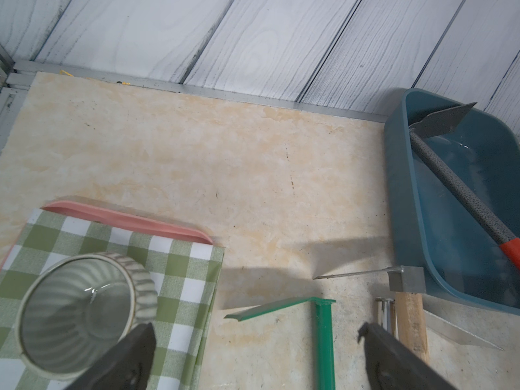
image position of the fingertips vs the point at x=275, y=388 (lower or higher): Higher
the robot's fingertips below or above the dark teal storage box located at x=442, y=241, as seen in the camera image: Below
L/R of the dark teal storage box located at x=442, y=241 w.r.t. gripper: Right
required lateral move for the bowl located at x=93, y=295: Left
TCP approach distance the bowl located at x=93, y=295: 10.9 cm
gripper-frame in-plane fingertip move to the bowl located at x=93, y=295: Left 17.3 cm, down 10.3 cm
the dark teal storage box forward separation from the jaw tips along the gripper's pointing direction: 24.5 cm
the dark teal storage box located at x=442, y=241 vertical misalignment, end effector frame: Down 13.2 cm
